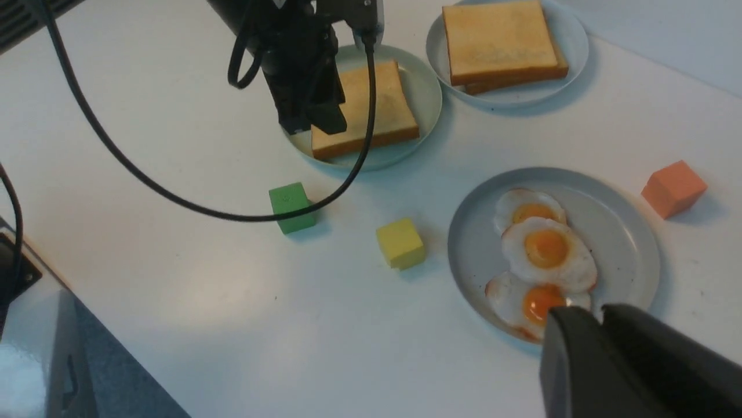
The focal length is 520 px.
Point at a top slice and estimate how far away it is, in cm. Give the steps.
Location: (498, 38)
Opposite edges: (448, 46), (549, 33)
Size in pixels = sqrt((549 - 448)**2 + (46 - 33)**2) = 102 px
Actual size ~ 11.3 cm
Distance = focal length * actual size / size in pixels = 520 * 11.3 / 102 = 57.6 cm
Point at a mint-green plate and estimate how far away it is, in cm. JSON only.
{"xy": [421, 86], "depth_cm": 61.3}
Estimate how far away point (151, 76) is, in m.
0.667
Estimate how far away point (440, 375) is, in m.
0.453
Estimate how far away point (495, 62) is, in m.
0.577
